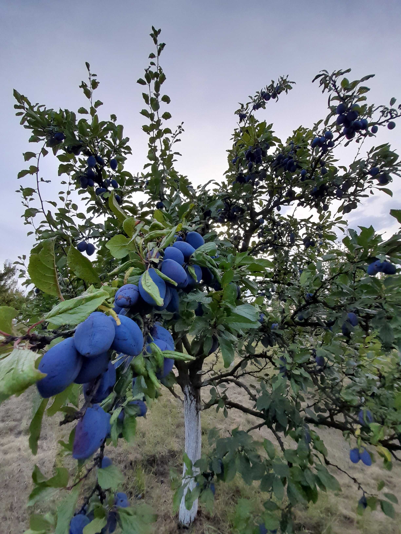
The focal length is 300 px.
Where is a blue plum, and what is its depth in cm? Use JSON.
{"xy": [59, 368], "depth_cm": 19.7}
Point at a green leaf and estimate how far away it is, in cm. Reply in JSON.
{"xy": [77, 308], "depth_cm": 20.7}
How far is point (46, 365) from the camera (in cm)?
19.2
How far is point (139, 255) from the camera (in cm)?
30.6
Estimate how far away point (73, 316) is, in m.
0.200
